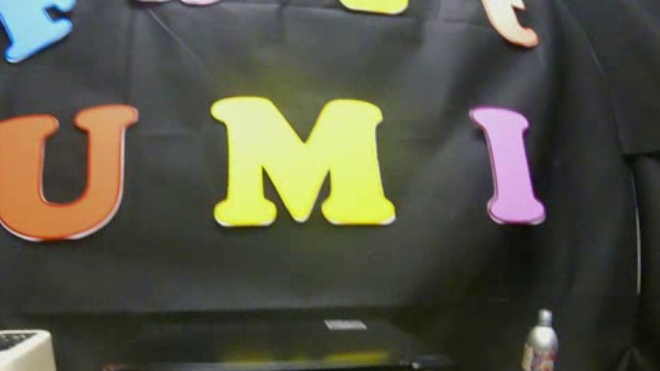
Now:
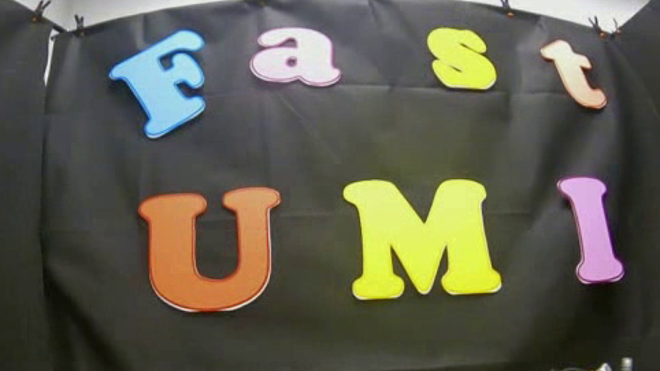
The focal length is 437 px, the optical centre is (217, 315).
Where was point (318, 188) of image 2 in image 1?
[185, 106]
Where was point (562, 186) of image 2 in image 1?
[475, 116]
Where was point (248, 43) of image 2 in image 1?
out of view
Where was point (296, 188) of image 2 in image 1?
[160, 106]
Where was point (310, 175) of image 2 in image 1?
[176, 94]
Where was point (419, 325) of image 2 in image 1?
[295, 258]
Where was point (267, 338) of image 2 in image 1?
[118, 270]
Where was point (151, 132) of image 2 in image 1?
[11, 56]
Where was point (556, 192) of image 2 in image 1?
[468, 121]
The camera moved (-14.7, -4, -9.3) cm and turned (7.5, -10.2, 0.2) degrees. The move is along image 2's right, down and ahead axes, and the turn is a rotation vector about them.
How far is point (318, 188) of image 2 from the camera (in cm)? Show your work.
Same point in image 1: (185, 106)
Lens distortion: too large to triangulate
Estimated depth ≈ 88.7 cm
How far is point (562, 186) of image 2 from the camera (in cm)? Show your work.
Same point in image 1: (475, 116)
Lens distortion: too large to triangulate
Estimated depth ≈ 72.5 cm
